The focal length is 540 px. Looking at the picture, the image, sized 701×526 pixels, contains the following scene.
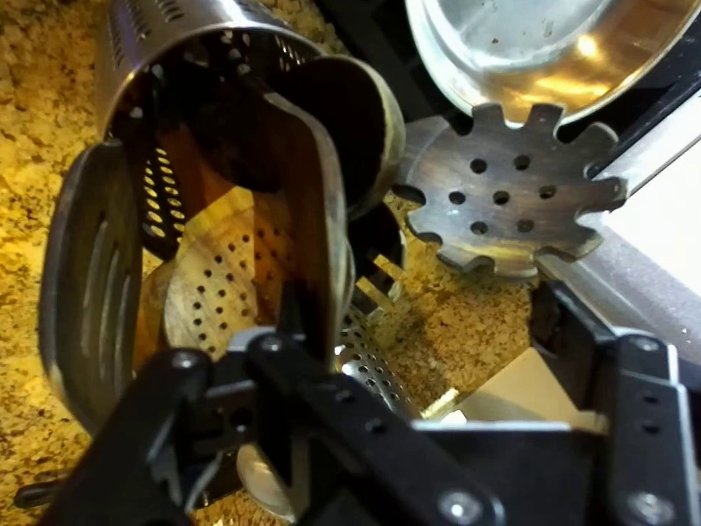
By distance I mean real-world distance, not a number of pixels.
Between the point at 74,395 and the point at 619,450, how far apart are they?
0.404ft

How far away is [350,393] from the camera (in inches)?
3.72

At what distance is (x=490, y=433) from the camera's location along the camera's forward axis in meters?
0.10

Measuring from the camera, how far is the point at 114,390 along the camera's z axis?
16.0cm

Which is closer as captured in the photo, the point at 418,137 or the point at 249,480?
the point at 418,137

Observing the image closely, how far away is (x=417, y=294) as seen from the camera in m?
0.60

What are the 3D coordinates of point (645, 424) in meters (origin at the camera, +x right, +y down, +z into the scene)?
(0.048, 0.026, 0.089)

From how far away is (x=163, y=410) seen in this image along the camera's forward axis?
9.4cm

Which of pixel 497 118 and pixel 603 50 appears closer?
pixel 497 118

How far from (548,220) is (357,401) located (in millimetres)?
131

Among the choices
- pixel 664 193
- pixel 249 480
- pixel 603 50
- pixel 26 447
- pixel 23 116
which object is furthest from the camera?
pixel 26 447

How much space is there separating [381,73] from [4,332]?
371 millimetres

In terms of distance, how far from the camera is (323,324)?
14.3 centimetres

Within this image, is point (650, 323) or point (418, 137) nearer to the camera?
point (418, 137)

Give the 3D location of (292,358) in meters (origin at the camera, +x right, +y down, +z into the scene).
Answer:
(-0.012, 0.020, 0.114)

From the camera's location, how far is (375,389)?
43.3 centimetres

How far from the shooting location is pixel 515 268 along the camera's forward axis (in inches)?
7.76

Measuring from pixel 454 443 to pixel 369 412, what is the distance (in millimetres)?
15

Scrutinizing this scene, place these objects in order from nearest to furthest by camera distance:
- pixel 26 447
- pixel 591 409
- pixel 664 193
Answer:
pixel 591 409
pixel 664 193
pixel 26 447

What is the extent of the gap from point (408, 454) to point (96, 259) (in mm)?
127

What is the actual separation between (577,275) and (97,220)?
0.34 m

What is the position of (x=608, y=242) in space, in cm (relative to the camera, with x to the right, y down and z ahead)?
(18.4, -1.4, 39.1)

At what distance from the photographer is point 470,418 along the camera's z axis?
547mm
